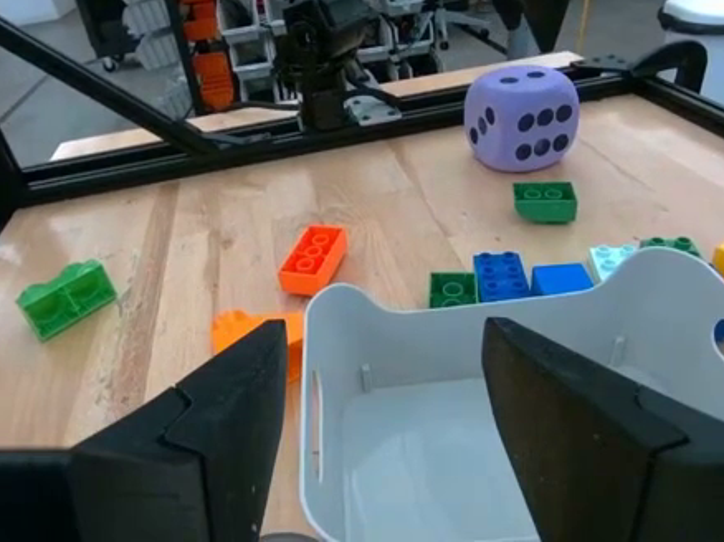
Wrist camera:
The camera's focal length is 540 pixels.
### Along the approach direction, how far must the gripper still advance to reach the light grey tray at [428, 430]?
To be level with the light grey tray at [428, 430], the gripper must still advance 5.5 in.

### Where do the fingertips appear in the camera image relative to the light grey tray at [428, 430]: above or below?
In the camera image, the fingertips are above the light grey tray at [428, 430].

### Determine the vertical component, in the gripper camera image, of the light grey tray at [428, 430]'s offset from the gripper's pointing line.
On the wrist cam picture, the light grey tray at [428, 430] is away from where the fingers aim, vertically, by 5.4 in down.

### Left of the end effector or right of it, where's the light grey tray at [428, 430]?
The lateral correction needed for the light grey tray at [428, 430] is to the right.

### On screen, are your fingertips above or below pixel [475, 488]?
The fingertips appear above pixel [475, 488] in the photo.

